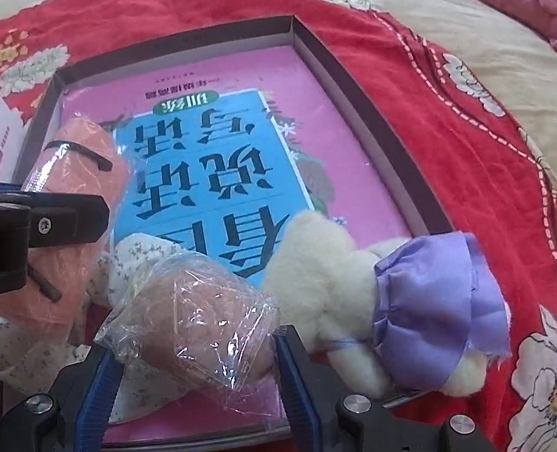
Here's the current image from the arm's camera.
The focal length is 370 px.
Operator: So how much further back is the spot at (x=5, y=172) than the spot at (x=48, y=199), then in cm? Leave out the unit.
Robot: 7.5
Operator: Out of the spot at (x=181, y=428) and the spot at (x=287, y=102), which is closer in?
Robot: spot at (x=181, y=428)
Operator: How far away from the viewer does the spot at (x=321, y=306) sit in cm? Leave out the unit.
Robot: 13.8
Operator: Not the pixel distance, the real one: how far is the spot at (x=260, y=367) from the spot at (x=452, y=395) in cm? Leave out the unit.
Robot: 7.3
